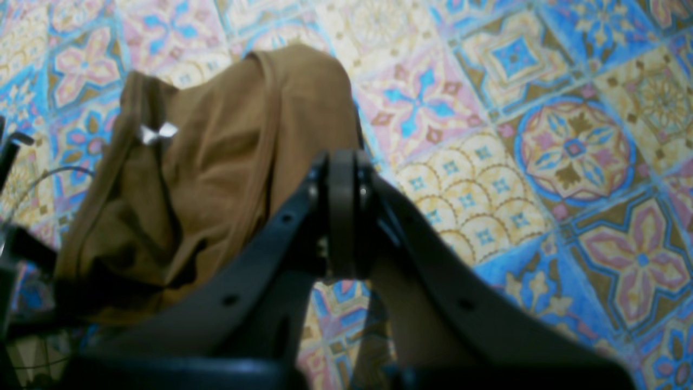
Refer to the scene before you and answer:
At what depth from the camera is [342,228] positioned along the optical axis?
0.094 metres

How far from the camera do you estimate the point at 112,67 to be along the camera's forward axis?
0.281 m

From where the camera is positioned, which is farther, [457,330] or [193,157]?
[193,157]

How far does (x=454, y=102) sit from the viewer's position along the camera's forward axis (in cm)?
24.9

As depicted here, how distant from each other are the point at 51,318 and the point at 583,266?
1.281ft

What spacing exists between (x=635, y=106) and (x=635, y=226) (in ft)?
0.325

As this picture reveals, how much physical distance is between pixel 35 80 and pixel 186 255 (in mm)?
264

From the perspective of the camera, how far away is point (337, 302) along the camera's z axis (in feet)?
0.707

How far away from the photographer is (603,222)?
0.216 m

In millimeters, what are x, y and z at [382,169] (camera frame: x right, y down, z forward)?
(29, -21, 240)

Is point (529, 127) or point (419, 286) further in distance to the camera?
point (529, 127)

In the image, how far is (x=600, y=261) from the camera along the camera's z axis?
21.0cm

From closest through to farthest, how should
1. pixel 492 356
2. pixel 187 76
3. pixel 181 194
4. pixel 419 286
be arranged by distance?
pixel 492 356, pixel 419 286, pixel 181 194, pixel 187 76

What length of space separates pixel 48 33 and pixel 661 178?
57.0 cm

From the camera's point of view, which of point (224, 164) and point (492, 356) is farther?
point (224, 164)

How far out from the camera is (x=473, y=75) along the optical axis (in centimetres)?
25.3

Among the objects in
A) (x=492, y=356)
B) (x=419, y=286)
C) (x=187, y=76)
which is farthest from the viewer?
(x=187, y=76)

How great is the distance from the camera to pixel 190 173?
218 mm

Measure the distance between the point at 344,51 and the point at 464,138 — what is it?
132 mm

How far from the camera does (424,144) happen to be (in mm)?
242

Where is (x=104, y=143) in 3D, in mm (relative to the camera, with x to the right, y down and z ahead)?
(-216, -46, 263)

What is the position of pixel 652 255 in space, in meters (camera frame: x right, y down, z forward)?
(0.218, 0.043, 0.208)

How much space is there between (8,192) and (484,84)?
42.8cm
